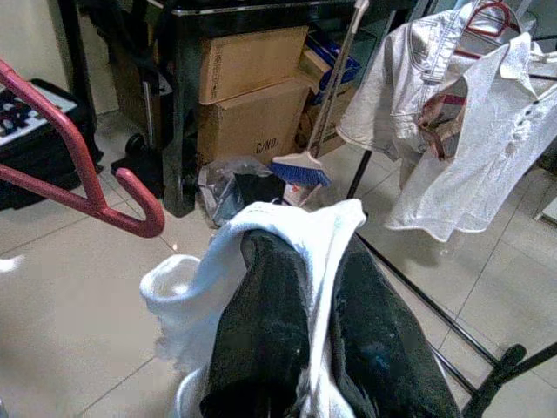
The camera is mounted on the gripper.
Estimate how far from the lens pixel (307, 357) is. [mm] A rough figure will do. Format: JSON
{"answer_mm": 55}
Estimate how far from the lens pixel (500, 29) is. [mm] A rough figure will do. Format: JSON
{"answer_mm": 753}
Estimate how far from the lens pixel (111, 16) is. [mm] A rough figure will do. Format: JSON
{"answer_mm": 911}
Estimate how far from the lens pixel (274, 145) is. [mm] A rough figure will do. Format: JSON
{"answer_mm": 1366}
Estimate how far from the lens pixel (455, 207) is. [mm] A rough figure will do. Format: JSON
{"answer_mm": 882}
Estimate how far from the lens pixel (470, 147) is. [mm] A rough figure will do. Format: JSON
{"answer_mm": 782}
What's the range from the camera to pixel (218, 29), in mm? A rough figure will do. Format: JSON
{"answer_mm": 941}
Report the point-to-point distance between pixel (307, 357) and pixel (455, 207). [mm] A rough figure will do. Format: JSON
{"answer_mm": 940}
